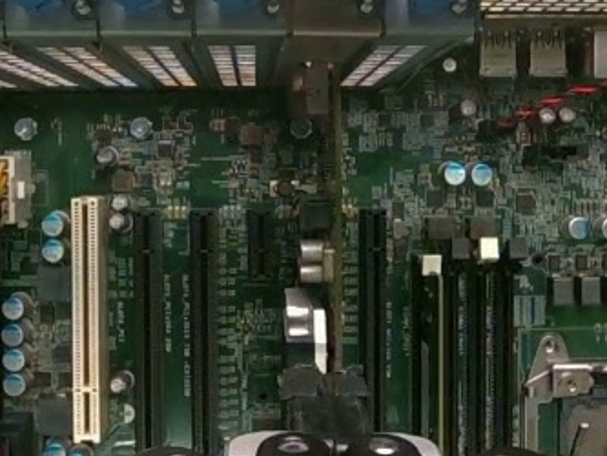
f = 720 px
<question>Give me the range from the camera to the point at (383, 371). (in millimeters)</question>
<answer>262 mm</answer>
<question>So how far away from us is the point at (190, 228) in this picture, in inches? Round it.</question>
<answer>10 in</answer>
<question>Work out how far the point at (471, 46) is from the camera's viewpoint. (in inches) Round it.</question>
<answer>10 in</answer>
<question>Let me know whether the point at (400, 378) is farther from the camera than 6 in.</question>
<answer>yes</answer>
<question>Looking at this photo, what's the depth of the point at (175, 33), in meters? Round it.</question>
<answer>0.15 m</answer>
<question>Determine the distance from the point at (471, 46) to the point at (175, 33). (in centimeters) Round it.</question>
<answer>14 cm</answer>
